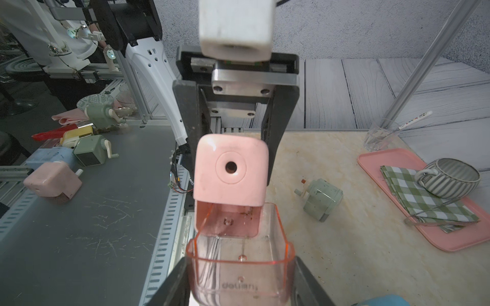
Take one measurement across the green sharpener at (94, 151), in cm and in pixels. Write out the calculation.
Real size: about 8.6 cm
Edges: (87, 136), (100, 164)
Size in pixels = sqrt((100 - 87)^2 + (164 - 136)^2) = 31 px
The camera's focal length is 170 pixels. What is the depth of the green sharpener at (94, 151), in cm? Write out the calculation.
Distance from the camera = focal length * real size / size in pixels = 170 * 8.6 / 31 = 47.2 cm
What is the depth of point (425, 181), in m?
0.473
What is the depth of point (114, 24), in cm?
28.8
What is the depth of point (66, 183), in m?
0.421
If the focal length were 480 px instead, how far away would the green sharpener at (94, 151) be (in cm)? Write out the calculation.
Distance from the camera = focal length * real size / size in pixels = 480 * 8.6 / 31 = 133.2 cm
